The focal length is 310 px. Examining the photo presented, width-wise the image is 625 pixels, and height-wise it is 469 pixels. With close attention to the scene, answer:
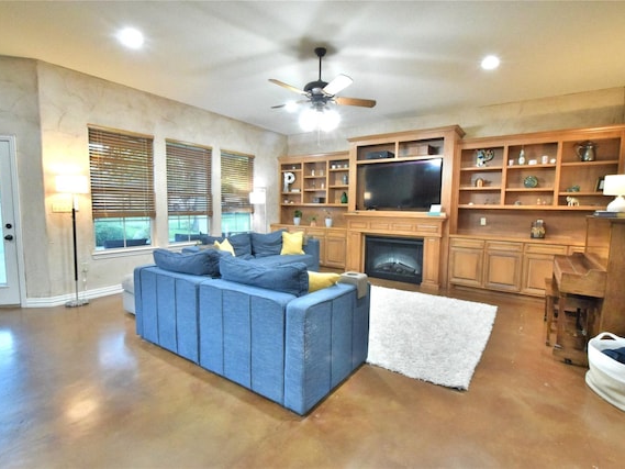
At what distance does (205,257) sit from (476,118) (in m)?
4.85

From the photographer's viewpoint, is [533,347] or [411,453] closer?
[411,453]

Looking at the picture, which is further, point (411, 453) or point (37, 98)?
point (37, 98)

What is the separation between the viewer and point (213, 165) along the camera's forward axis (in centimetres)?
593

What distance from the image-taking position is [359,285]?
92.6 inches

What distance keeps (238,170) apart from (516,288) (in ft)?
17.8

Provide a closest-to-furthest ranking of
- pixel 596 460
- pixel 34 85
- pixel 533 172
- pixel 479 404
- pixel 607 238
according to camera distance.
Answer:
pixel 596 460
pixel 479 404
pixel 607 238
pixel 34 85
pixel 533 172

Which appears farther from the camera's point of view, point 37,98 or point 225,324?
point 37,98

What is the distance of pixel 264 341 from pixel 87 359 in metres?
1.76

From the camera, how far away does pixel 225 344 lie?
2320 mm

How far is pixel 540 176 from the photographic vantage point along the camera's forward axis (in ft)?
14.9

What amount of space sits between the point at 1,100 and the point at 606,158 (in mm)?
7836

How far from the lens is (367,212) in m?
5.55

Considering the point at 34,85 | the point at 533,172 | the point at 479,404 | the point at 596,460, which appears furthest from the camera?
the point at 533,172

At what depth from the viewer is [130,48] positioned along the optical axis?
3.48 m

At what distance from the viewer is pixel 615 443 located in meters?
1.69

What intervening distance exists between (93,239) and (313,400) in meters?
4.10

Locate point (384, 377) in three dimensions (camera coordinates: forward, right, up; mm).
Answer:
(2403, 579, -1132)

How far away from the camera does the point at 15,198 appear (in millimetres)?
3973

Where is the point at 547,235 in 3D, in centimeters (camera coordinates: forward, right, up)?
(451, 359, -2)

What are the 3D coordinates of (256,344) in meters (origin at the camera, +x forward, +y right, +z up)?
(2.12, -0.38, -0.75)

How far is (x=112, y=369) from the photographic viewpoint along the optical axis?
2.55m

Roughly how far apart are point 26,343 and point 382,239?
190 inches
